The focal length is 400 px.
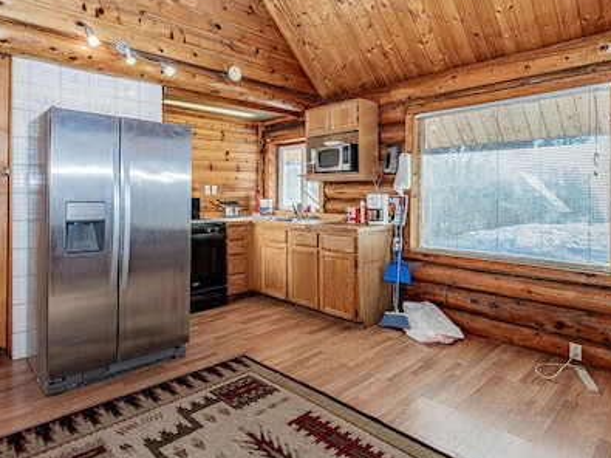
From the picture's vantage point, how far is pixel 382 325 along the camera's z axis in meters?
4.16

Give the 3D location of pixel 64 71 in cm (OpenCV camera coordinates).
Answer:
(-214, -140, 331)

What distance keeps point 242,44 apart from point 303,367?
3483mm

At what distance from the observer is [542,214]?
3649 mm

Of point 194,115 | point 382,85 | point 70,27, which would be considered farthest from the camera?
point 194,115

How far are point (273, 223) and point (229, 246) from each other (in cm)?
63

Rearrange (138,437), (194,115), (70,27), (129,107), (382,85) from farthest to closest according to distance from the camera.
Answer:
(194,115) → (382,85) → (129,107) → (70,27) → (138,437)

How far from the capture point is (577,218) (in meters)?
3.45

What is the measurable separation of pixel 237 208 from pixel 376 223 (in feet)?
7.60

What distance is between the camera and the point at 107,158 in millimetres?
2770

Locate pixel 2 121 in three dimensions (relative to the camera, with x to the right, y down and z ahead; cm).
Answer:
(-248, -88, 304)

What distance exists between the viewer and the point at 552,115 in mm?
3570

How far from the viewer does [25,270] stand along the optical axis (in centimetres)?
319

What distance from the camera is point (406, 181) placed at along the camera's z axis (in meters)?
4.21

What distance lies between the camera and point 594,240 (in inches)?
133

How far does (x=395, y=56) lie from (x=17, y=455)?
14.6 feet

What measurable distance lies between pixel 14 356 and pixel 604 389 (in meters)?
4.53

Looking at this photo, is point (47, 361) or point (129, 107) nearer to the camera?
point (47, 361)

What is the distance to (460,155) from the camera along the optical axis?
4.17 metres

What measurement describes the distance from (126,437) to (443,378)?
221 centimetres

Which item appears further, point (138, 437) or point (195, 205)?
point (195, 205)

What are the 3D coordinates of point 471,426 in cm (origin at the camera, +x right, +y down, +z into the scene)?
(98, 117, 249)
